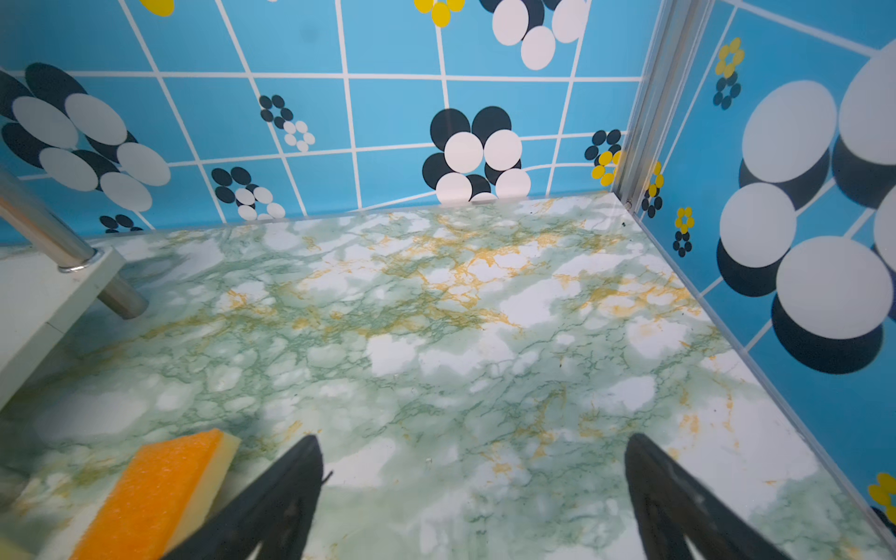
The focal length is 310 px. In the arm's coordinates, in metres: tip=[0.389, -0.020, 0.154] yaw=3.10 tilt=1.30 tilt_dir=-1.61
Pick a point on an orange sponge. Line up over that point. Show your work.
Orange sponge: pixel (157, 504)
Going straight down, the gripper lands at: (473, 544)
Gap right in the image ~ -0.185 m
Gap up in the image ~ 0.015 m
Image right, in the arm's axes = (cos(yaw), sin(yaw)) = (cos(3.10), sin(3.10)) = (-0.999, 0.042)
Image up, in the arm's axes = (-sin(yaw), cos(yaw)) = (-0.042, -0.999)
Move = gap right * image right + gap up * image up = -0.185 * (-0.999, 0.042) + 0.015 * (-0.042, -0.999) = (0.184, -0.023) m
Goal = tip + move = (0.389, -0.020) + (0.184, -0.023) = (0.573, -0.043) m
Length of the move = sqrt(0.184**2 + (-0.023)**2) = 0.185 m
Lined up to begin with (within 0.02 m)? 0.185 >= 0.02, so no
